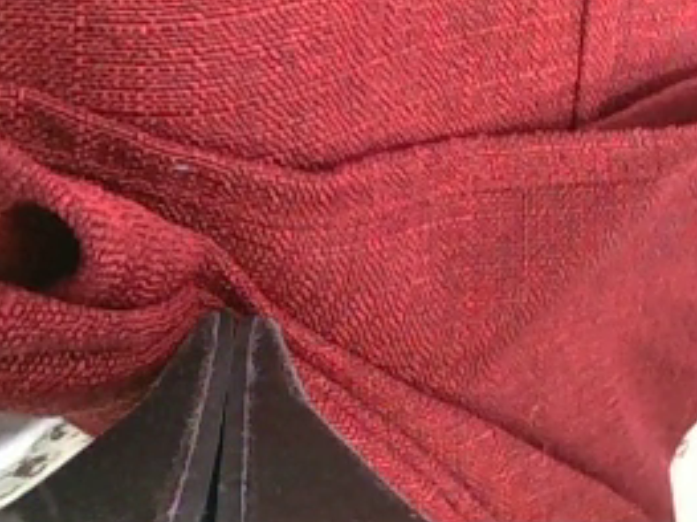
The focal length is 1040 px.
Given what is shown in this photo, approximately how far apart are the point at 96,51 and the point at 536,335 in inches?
4.59

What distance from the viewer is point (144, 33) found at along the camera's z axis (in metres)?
0.123

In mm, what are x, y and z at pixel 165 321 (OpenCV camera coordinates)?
(-24, 8, 133)

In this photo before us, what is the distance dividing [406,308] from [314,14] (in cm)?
5.6

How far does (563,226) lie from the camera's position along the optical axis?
0.195m

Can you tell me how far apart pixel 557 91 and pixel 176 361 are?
0.091 m

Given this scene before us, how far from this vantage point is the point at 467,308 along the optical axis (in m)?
0.188

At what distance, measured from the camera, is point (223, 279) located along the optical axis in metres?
0.143

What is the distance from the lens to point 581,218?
0.646ft

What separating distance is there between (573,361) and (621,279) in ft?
0.065

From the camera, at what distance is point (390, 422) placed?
18.4 centimetres

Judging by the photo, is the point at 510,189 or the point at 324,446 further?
the point at 510,189

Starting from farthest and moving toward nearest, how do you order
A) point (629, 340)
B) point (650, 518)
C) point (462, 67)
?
point (650, 518), point (629, 340), point (462, 67)

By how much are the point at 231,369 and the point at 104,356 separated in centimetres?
1.9

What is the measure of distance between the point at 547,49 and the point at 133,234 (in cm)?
8.5

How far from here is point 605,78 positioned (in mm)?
188

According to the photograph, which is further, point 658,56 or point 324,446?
point 658,56

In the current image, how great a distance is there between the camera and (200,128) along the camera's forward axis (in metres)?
0.134

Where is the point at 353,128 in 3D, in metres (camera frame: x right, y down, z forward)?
(0.001, -0.020, 0.154)

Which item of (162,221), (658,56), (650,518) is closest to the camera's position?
(162,221)

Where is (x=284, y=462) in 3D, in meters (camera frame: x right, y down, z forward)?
(-0.006, 0.018, 0.092)

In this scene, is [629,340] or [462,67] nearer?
[462,67]

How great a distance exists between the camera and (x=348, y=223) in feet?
0.517
